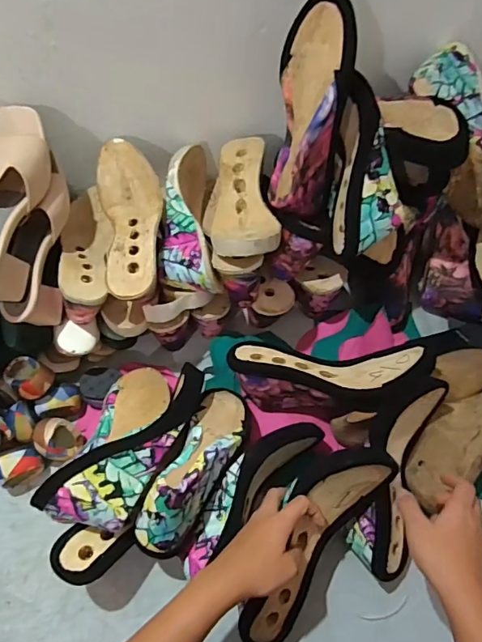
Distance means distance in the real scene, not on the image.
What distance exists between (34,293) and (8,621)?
0.390 metres

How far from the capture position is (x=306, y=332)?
73.0 cm

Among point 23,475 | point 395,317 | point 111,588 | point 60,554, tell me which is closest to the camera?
point 60,554

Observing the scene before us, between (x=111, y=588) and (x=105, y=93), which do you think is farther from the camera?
(x=105, y=93)

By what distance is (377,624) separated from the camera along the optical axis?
0.501 meters

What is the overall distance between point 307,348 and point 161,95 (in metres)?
0.397

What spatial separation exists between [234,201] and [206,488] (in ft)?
1.180

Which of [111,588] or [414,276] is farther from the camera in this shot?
[414,276]

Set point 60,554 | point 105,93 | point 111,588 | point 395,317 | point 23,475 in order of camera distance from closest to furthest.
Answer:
point 60,554, point 111,588, point 23,475, point 105,93, point 395,317

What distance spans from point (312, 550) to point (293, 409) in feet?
0.621

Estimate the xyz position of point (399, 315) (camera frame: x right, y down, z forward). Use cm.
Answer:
(22.9, -0.4, 70.7)

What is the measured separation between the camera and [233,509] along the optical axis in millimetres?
510

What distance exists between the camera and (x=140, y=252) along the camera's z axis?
0.579 meters

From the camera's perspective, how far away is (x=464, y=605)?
37.0cm

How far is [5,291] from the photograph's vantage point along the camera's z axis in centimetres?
55.1

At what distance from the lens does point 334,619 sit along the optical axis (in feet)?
1.653

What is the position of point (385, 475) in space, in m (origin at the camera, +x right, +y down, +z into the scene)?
(0.152, 0.165, 0.491)

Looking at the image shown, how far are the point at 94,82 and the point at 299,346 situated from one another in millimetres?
436

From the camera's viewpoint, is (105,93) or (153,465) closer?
(153,465)

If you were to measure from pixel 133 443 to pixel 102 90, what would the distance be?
0.442 m

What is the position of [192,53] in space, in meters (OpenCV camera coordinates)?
(-0.065, -0.337, 0.655)

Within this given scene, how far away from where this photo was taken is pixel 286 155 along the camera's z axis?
0.589m

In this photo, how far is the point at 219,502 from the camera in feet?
1.705
